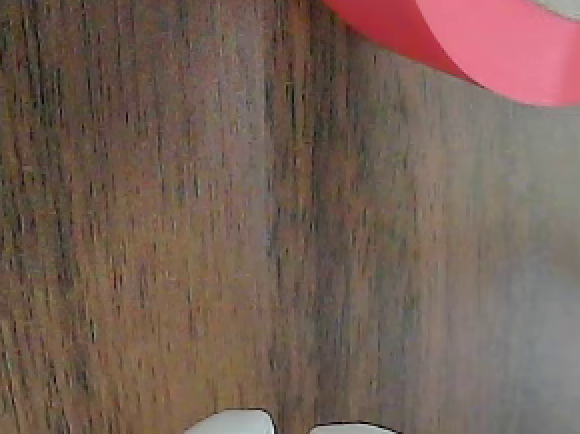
I'm trying to tell which is farther from the camera, pixel (109,139) or pixel (353,399).

Pixel (353,399)

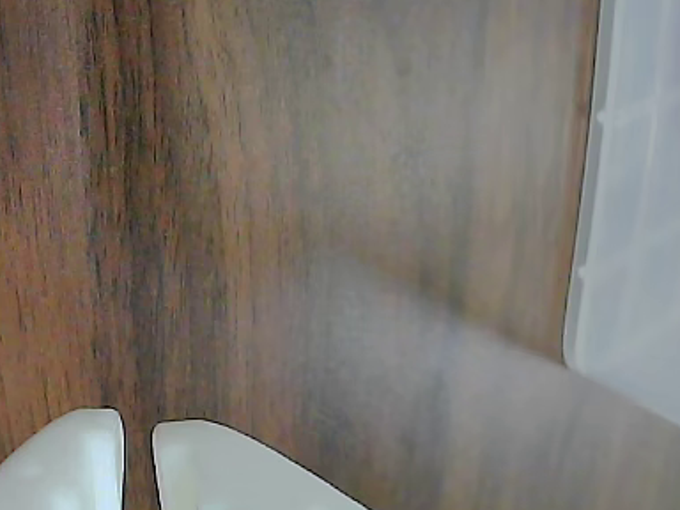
I'm trying to tell which is farther from the camera, pixel (6,43) or the box at pixel (650,225).

The box at pixel (650,225)

